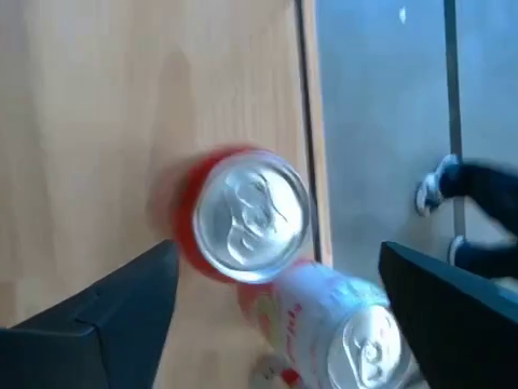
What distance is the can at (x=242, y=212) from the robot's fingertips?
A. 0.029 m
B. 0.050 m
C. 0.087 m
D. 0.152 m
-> C.
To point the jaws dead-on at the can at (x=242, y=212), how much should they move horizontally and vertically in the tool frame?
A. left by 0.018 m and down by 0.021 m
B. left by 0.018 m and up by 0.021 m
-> A.
